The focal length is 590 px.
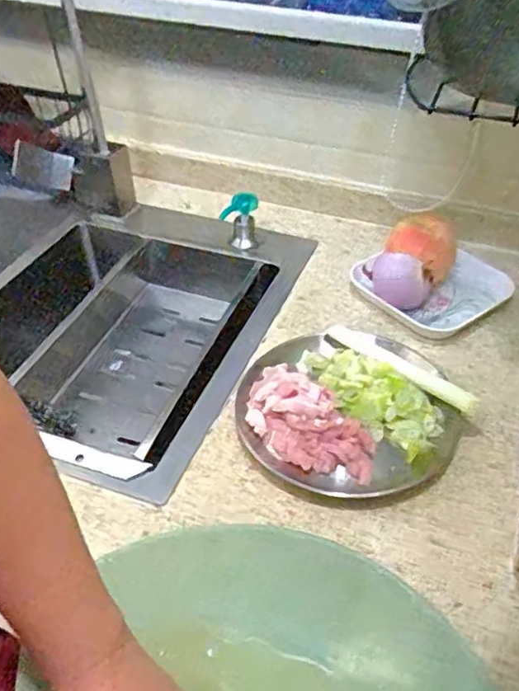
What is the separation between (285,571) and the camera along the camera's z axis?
432 mm

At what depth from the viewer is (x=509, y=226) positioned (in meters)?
0.708

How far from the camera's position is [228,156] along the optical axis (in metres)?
0.840

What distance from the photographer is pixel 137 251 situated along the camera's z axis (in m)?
0.797

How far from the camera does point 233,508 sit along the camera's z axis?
18.65 inches

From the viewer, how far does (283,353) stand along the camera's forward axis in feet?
1.965

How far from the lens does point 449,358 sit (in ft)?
1.953

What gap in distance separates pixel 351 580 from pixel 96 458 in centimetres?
23.6

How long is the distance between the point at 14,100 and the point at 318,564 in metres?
0.765

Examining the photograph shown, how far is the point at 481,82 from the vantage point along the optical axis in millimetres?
632

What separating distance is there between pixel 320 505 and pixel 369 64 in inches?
19.80

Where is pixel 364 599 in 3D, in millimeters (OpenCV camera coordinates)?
(75, 182, 412)

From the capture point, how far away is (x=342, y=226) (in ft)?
2.577

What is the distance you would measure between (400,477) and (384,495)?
23mm

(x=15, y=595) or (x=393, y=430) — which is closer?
(x=15, y=595)

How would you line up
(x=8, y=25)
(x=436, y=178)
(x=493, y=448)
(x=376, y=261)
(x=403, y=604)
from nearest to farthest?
(x=403, y=604) → (x=493, y=448) → (x=376, y=261) → (x=436, y=178) → (x=8, y=25)

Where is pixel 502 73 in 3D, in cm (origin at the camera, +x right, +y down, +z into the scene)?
(24.2, -27.0, 59.4)

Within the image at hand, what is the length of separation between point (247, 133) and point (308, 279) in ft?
0.821

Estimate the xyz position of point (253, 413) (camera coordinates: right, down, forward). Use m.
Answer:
(-0.005, 0.061, 0.528)

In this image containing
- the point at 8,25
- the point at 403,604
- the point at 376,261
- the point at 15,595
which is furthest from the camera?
the point at 8,25

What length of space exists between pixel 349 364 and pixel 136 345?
0.273 metres

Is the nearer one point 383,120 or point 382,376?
point 382,376

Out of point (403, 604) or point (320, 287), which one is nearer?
point (403, 604)
